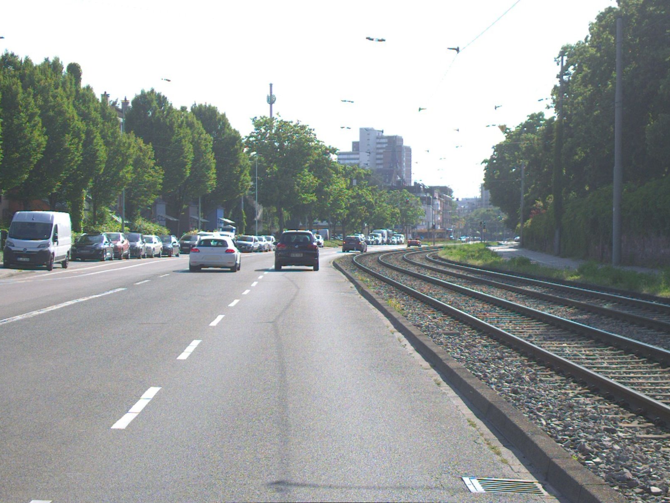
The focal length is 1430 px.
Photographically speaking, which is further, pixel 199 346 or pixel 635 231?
pixel 635 231

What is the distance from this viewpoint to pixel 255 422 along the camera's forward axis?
11689mm

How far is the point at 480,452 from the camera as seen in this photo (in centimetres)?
1034

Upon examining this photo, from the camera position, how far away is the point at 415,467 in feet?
30.9

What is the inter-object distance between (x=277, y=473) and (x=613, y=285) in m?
31.7

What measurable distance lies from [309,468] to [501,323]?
1668cm

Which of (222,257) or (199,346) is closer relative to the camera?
(199,346)

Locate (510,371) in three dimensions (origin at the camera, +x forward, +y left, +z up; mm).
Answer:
(15844, -1934, -1310)

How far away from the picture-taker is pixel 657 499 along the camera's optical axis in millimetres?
8222

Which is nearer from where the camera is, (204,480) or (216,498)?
(216,498)

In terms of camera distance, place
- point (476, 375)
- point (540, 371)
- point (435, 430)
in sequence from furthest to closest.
point (540, 371) → point (476, 375) → point (435, 430)

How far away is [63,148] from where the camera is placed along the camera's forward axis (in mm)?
78322

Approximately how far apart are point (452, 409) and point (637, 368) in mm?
5345

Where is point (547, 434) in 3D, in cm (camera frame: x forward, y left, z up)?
(1035, -153, -131)

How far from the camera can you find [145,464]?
944 centimetres

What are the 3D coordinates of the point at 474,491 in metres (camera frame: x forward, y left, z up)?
(8.69, -0.84, -1.44)

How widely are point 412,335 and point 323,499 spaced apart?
1331 cm

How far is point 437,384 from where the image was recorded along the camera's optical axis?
586 inches

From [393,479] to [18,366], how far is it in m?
7.77

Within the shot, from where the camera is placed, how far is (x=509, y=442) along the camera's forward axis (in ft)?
35.6

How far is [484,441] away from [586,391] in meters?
3.81

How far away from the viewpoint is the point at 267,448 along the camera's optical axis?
1031 centimetres

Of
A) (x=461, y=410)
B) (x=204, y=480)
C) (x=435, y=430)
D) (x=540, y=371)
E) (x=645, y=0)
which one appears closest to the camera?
(x=204, y=480)
